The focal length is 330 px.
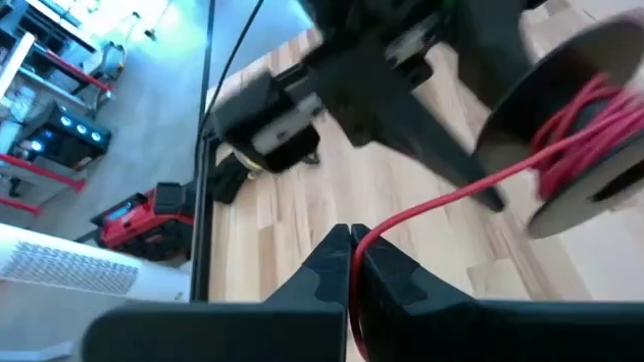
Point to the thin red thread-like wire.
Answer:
[439, 202]

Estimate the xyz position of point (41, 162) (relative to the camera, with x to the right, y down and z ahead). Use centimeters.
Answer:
(-269.2, -17.6, 315.1)

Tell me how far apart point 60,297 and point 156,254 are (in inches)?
52.51

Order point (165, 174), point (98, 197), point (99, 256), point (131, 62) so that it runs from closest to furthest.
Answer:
point (99, 256) < point (165, 174) < point (98, 197) < point (131, 62)

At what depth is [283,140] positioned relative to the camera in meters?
0.16

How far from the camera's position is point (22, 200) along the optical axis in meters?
3.45

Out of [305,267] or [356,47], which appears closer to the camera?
[305,267]

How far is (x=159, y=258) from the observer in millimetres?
1829

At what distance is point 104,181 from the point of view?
9.466 ft

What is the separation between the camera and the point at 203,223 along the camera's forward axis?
56.1 centimetres

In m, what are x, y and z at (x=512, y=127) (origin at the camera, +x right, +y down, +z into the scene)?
(0.056, -0.015, 0.096)

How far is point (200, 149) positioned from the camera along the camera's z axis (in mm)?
649

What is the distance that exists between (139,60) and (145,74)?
470 millimetres

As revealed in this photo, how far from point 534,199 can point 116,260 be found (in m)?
1.56

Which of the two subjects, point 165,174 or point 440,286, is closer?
point 440,286

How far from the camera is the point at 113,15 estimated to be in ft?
14.51

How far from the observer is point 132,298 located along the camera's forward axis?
149.7 centimetres

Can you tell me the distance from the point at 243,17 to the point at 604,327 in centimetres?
333.7
